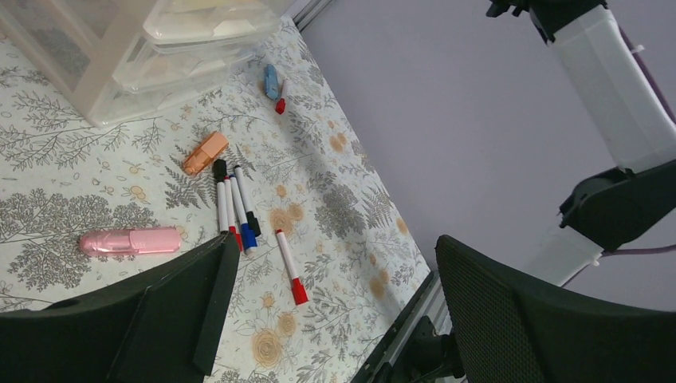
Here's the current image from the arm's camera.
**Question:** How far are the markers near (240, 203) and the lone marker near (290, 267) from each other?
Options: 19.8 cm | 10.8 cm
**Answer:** 10.8 cm

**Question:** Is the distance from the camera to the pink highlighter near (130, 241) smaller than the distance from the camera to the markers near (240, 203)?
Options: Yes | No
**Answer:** Yes

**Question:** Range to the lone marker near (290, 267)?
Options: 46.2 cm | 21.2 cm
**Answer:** 46.2 cm

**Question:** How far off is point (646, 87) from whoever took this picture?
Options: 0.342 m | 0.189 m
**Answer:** 0.342 m

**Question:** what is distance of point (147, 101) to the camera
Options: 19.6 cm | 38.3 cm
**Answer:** 38.3 cm

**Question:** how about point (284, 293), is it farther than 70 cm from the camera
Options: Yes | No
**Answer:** No

